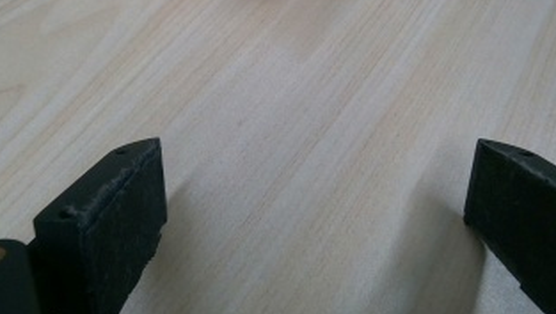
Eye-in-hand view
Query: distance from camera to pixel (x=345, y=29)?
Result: 5 in
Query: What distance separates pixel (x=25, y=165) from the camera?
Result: 4 in
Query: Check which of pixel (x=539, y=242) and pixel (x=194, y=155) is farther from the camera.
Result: pixel (x=194, y=155)
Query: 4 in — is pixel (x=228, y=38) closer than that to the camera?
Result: nope
